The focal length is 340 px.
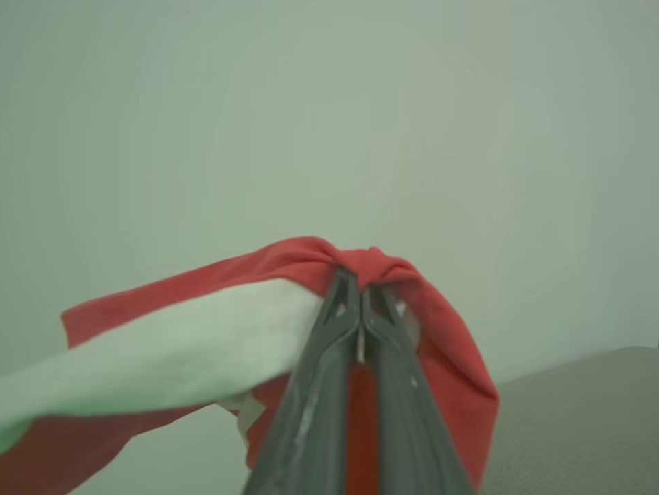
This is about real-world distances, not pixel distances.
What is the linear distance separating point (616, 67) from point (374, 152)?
2.357ft

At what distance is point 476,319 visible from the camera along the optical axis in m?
0.738

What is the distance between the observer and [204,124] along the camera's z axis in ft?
1.655

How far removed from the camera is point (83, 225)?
461mm

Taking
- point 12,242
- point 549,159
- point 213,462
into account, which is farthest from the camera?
point 549,159

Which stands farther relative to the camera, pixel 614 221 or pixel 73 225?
pixel 614 221

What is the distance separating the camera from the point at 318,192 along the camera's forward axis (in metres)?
0.584

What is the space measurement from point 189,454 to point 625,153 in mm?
1219

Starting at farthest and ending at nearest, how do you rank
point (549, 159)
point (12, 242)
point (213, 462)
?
point (549, 159), point (213, 462), point (12, 242)

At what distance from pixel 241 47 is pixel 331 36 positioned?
14.9 centimetres

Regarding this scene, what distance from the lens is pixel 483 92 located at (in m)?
0.676

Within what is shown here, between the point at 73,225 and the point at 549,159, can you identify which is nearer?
the point at 73,225

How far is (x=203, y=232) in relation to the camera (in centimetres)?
52.1

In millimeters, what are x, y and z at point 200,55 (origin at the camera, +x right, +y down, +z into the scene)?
(-182, -271, 490)

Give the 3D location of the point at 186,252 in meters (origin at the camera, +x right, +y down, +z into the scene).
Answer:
(-0.213, 0.008, 0.514)

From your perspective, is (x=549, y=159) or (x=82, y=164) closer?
(x=82, y=164)

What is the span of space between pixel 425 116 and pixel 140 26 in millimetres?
472

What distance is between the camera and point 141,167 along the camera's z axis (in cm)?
48.0

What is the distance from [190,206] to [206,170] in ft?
0.193

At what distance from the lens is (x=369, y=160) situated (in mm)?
611

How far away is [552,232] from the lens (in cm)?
79.4

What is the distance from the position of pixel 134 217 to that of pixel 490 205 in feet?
2.213

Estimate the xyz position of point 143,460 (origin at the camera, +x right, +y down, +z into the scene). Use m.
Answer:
(-0.295, 0.339, 0.523)
